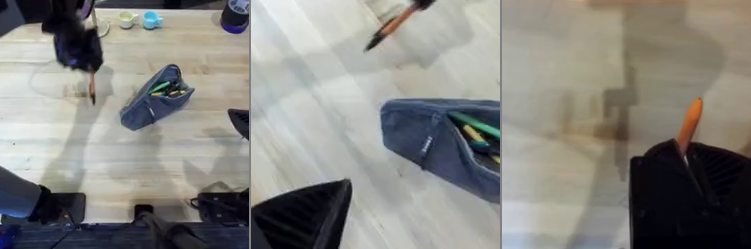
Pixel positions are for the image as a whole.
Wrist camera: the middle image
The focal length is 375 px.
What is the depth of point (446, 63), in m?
0.590
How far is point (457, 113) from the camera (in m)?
0.485
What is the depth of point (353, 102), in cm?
55.6
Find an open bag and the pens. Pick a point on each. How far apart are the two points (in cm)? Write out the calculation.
Open bag: at (447, 152), depth ≈ 49.1 cm
Pens: at (490, 146), depth ≈ 50.3 cm
Offset in the image plane ≈ 5.9 cm
Depth offset = 50.3 − 49.1 = 1.2 cm
Total distance = √(offset in the image plane² + depth offset²) = √(5.9² + 1.2²) = 6.0 cm
